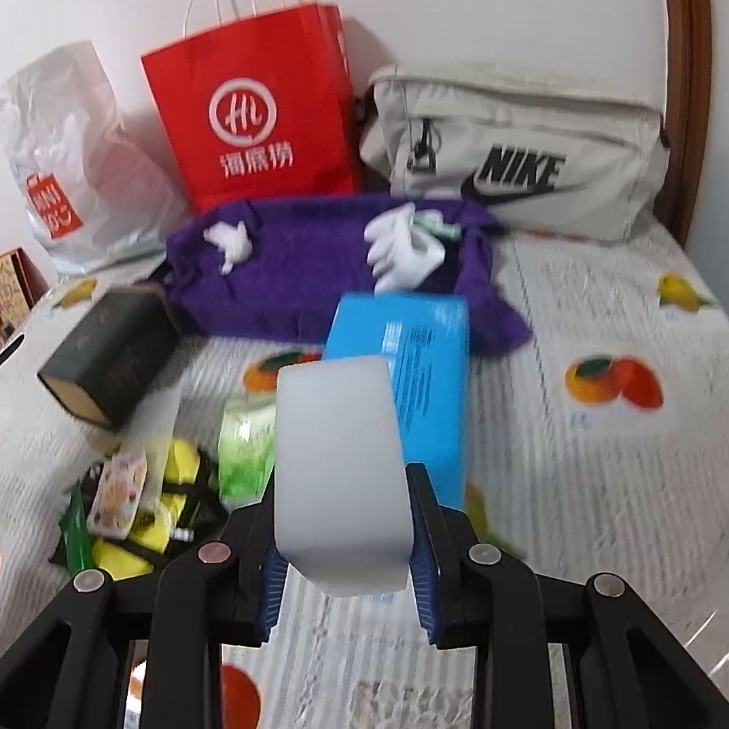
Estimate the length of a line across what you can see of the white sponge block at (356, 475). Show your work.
Real size ≈ 2.8 cm
Endpoints: (274, 484), (404, 471)
Apparent size = √((404 − 274)² + (484 − 471)²) = 131 px
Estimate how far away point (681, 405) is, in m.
0.24
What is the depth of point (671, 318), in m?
0.30
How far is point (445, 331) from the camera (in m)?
0.25
